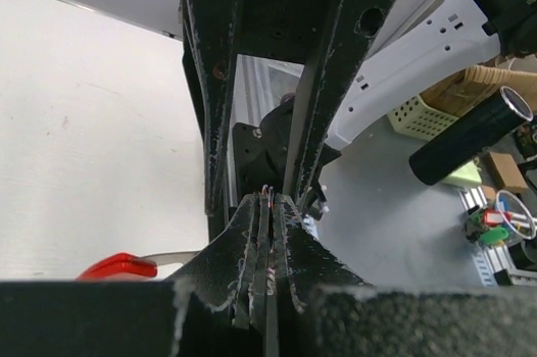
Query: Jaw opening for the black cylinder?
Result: 6.5 cm
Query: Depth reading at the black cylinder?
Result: 70.8 cm
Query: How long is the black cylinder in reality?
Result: 21.6 cm
